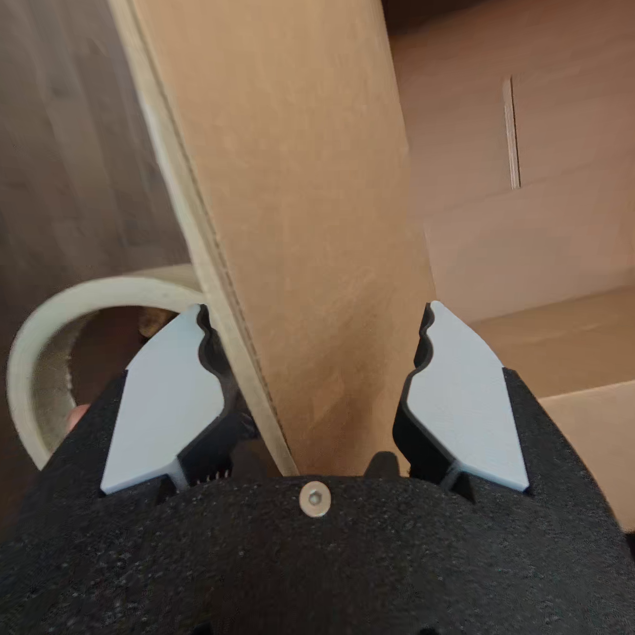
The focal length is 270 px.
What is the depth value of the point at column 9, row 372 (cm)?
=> 46.1
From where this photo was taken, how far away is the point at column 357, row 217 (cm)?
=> 14.7
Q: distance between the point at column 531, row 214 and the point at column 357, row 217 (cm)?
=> 41.7
